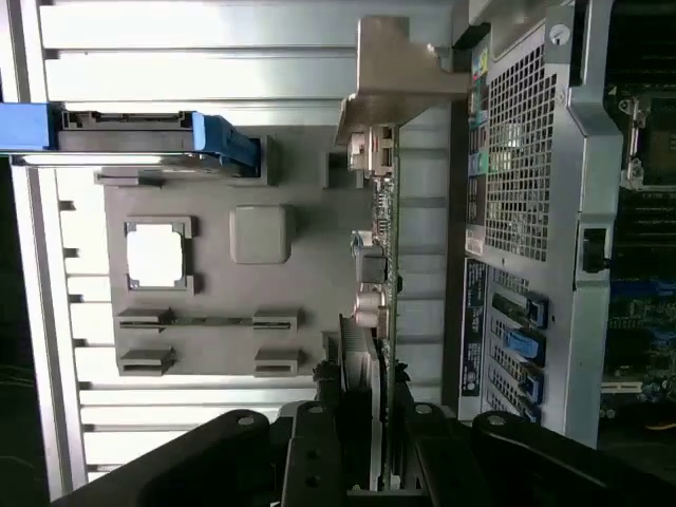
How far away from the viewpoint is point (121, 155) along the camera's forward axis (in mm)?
191

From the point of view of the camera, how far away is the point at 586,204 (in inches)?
7.12

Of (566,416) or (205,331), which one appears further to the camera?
(205,331)

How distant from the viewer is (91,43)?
33.2 centimetres

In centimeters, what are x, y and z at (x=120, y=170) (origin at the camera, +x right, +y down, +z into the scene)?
(-15.2, -6.2, 29.0)

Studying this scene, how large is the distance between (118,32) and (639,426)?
53.3 centimetres

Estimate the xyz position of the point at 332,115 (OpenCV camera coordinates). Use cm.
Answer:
(-0.4, -11.6, 33.7)

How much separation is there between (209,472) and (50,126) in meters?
0.175

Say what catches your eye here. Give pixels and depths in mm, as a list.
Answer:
- gpu [375,265]: 132 mm

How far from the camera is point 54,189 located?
0.344 m

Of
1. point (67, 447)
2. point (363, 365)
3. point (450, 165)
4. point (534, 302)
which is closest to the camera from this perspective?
point (363, 365)

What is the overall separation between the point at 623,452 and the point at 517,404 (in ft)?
0.494

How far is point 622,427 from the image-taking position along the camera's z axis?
1.141 feet

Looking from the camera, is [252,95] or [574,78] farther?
[252,95]

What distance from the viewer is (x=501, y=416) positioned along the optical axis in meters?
0.104

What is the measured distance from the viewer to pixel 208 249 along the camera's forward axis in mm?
347

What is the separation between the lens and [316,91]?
0.334m

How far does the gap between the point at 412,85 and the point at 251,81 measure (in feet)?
0.919
